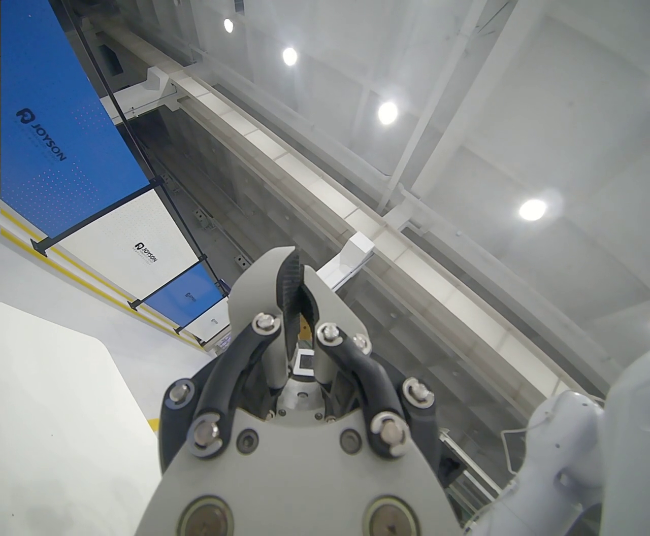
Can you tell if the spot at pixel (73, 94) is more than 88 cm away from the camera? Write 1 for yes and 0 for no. 1
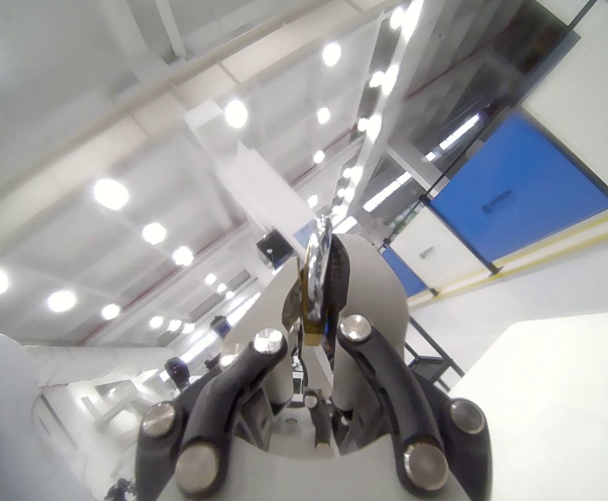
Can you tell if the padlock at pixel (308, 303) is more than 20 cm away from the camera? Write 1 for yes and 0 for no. 0
